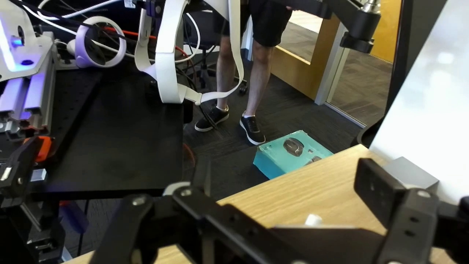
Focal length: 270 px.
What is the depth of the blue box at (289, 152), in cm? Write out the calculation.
True size ≈ 17.7 cm
Edge pixels: (256, 166), (317, 142)
Size in pixels = √((317 − 256)² + (166 − 142)²) = 66 px
Depth = focal length × true size ÷ size in pixels = 270 × 17.7 ÷ 66 = 72.4 cm
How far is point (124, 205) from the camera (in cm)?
10.4
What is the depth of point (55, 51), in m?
0.494
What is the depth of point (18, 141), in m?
0.343
